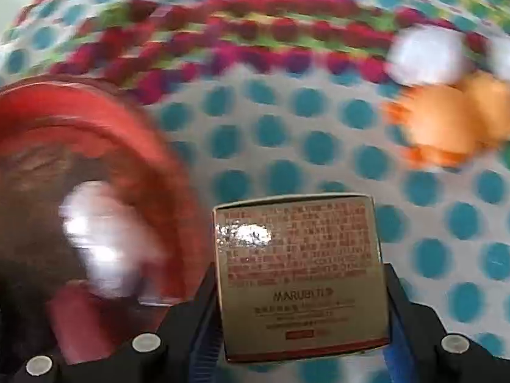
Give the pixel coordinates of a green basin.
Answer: Not in this picture.
